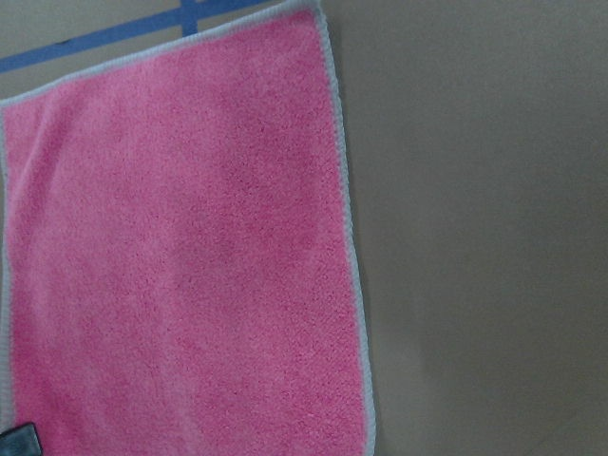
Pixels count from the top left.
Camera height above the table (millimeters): 214
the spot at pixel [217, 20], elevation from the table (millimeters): 0
